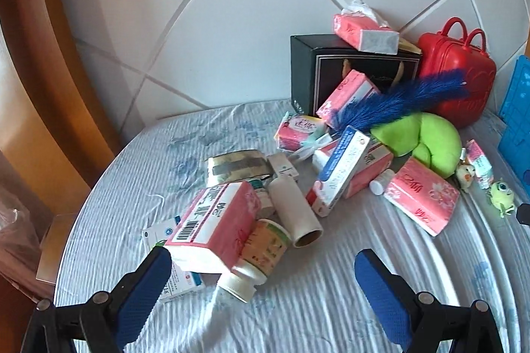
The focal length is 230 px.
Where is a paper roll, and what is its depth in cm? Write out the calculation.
Location: (295, 212)
Edge pixels: (274, 179), (311, 242)
Apparent size = √((311 − 274)² + (242 − 179)²) = 73 px
Real size ≈ 10.6 cm
Depth = focal length × real size ÷ apparent size = 230 × 10.6 ÷ 73 = 33.4 cm
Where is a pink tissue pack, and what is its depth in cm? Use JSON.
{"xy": [216, 223], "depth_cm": 25.0}
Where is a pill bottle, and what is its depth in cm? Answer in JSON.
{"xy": [258, 261], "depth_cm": 25.8}
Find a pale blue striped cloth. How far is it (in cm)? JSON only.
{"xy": [299, 336], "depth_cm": 23.6}
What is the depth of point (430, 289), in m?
0.242
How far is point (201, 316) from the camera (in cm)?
25.6
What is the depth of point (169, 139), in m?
0.496
